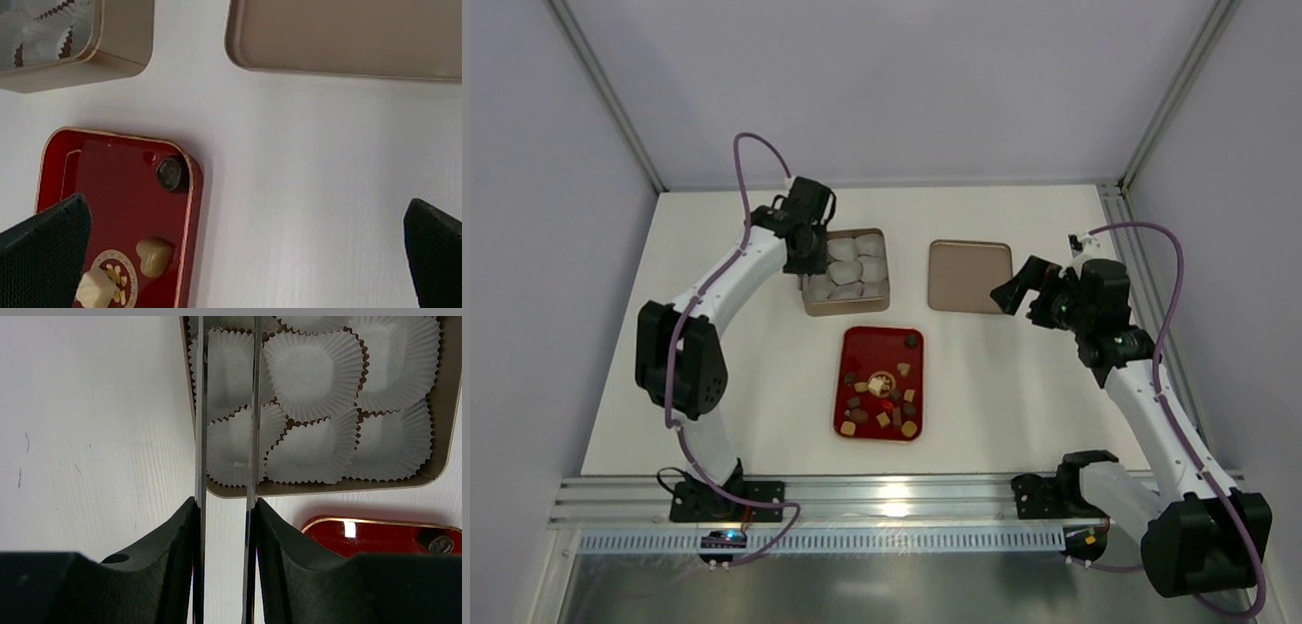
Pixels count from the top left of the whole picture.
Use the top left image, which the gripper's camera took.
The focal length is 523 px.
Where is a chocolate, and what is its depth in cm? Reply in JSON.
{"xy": [151, 256], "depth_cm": 38.0}
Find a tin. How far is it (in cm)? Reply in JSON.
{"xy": [56, 74], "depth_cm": 42.2}
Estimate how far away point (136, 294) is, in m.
0.40
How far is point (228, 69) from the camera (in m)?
0.38
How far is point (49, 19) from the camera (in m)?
0.44
